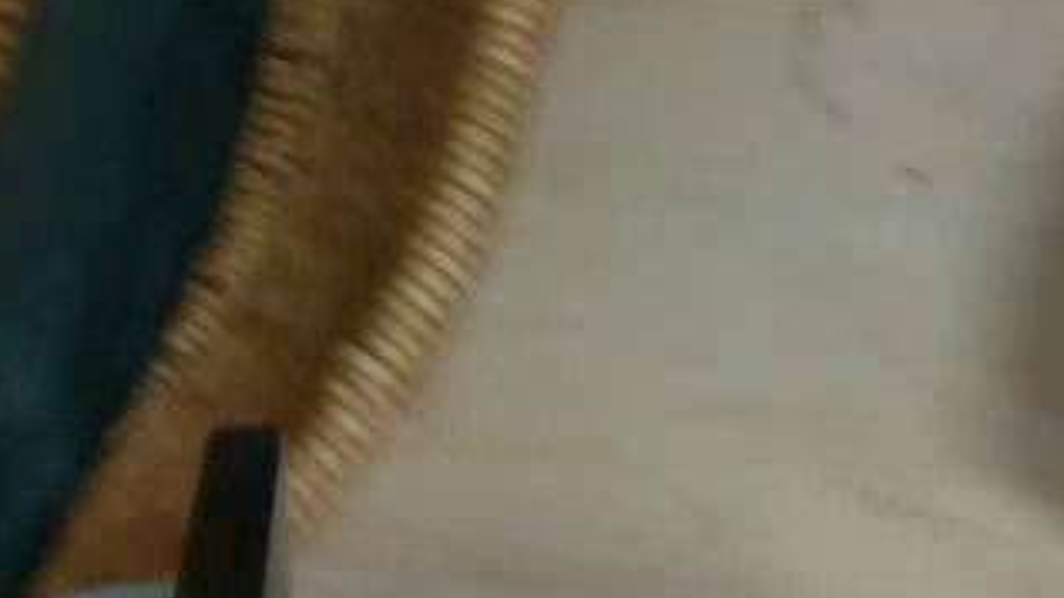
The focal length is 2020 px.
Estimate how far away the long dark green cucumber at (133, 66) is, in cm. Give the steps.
True span ≈ 3.8 cm
Edges: (25, 36), (245, 98)
Apparent span = √((245 − 25)² + (98 − 36)²) = 229 px
Distance from the camera = focal length × true span / apparent span = 2020 × 3.8 / 229 = 33.5 cm
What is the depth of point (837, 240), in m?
0.323
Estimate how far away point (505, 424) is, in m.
0.324
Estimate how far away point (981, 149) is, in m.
0.323
